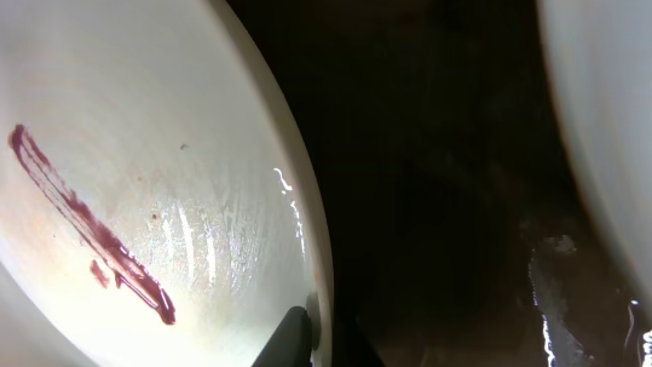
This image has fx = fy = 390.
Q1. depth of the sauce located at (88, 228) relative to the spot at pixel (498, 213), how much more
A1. My estimate is 0.055 m.

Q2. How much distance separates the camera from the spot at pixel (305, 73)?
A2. About 0.078 m from the camera.

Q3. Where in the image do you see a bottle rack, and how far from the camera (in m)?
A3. I can't spot any bottle rack.

